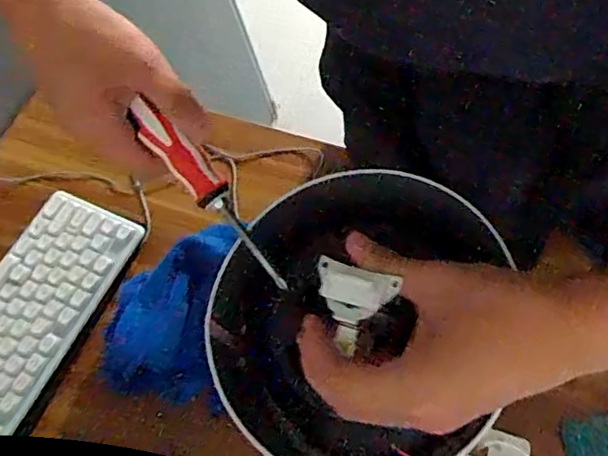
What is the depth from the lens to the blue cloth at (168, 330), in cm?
52.2
